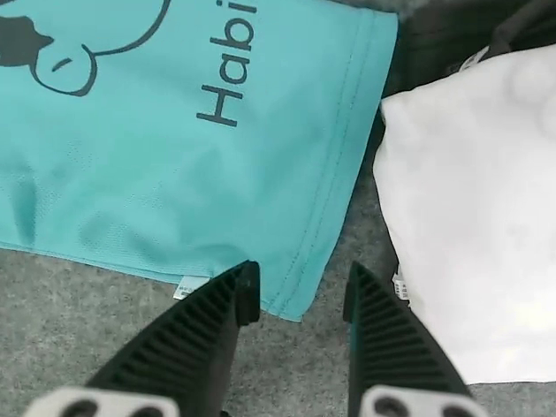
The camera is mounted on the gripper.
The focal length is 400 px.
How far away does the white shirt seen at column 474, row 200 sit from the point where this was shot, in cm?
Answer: 18.1
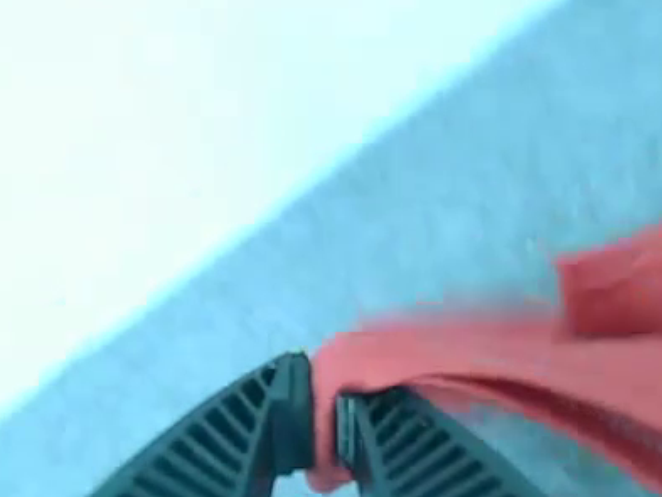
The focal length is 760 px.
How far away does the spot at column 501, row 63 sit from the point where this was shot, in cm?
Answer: 48.0
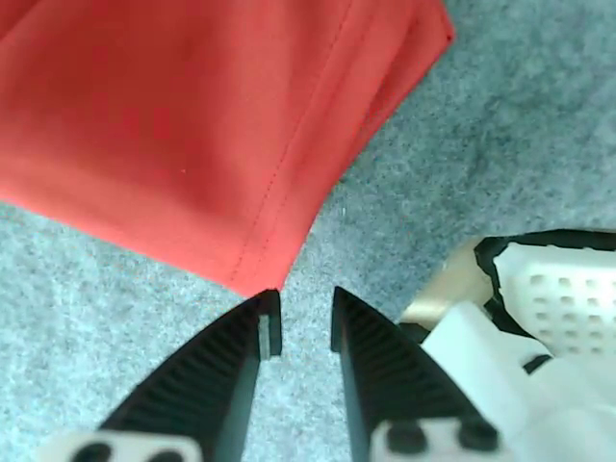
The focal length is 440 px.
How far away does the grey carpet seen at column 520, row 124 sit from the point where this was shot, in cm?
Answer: 14.8
